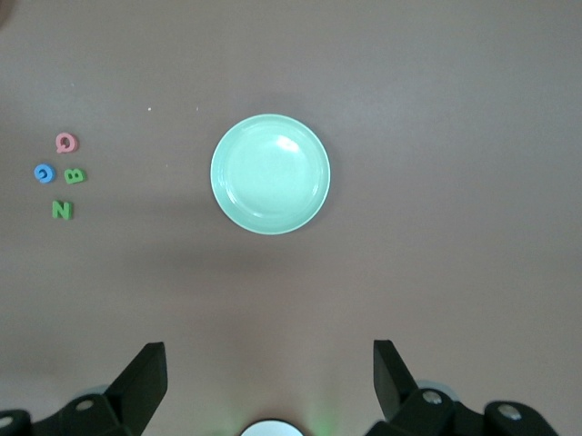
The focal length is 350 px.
Do you know how wide the pale green plate is? Roughly is fine. Reply in plain English. The estimated width of the pale green plate is 197 millimetres.
